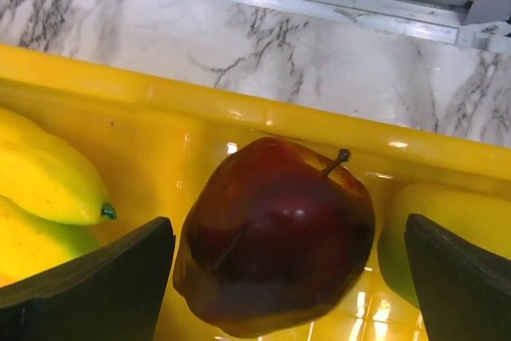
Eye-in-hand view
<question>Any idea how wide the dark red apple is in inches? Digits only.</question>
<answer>3</answer>
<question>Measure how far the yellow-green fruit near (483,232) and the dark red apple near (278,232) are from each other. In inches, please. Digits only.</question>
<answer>3</answer>
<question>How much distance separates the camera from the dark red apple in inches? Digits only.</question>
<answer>5</answer>
